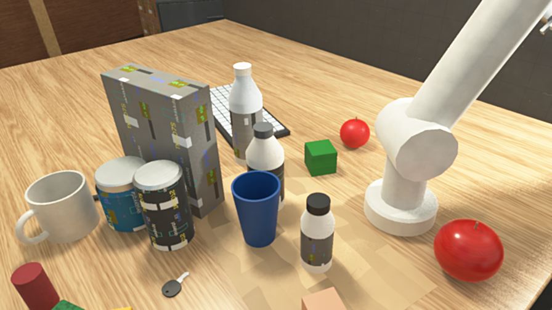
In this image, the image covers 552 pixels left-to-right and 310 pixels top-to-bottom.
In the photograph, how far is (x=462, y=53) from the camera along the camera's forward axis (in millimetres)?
443

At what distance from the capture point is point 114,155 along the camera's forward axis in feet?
2.514

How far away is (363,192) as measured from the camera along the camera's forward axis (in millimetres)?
644

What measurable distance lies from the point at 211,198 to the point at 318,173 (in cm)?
20.1

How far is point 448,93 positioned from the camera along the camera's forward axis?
0.458 meters

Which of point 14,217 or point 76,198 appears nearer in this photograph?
point 76,198

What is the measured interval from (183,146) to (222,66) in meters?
0.699

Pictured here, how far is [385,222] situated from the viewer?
55.3 centimetres

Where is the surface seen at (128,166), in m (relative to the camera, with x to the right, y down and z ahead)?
(-0.222, 0.017, 0.566)

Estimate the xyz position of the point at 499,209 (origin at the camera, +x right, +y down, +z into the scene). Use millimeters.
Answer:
(358, 87, 600)

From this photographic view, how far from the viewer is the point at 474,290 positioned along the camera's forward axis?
479 mm

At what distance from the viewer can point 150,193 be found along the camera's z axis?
48.2cm

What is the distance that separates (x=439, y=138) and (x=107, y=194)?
45.8 cm

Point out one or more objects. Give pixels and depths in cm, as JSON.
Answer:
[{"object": "bottle", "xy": [243, 110], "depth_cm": 65.2}, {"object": "cylinder", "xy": [34, 286], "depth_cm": 44.2}, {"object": "cup", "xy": [257, 211], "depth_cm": 49.7}, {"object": "mug", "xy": [61, 213], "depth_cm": 53.9}]

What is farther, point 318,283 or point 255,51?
point 255,51

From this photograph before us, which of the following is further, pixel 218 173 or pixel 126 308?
pixel 218 173

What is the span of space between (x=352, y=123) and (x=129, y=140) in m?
0.409

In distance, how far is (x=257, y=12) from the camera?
146.3cm
